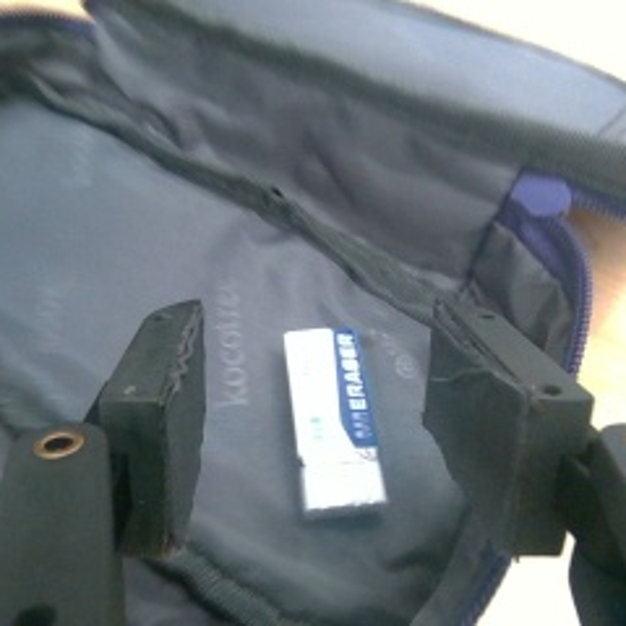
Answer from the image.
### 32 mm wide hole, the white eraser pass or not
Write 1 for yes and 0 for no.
1

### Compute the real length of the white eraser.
I'd say 43 mm.

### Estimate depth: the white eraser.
Roughly 128 mm from the viewpoint.

